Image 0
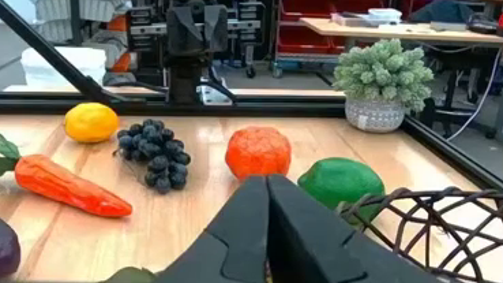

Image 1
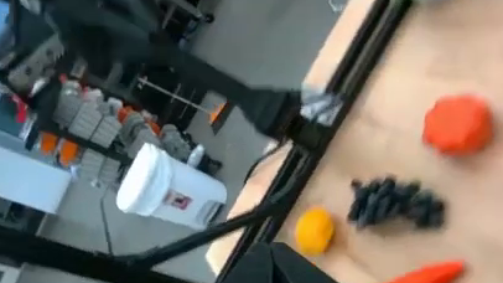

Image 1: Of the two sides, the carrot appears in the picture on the right.
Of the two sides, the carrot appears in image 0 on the left.
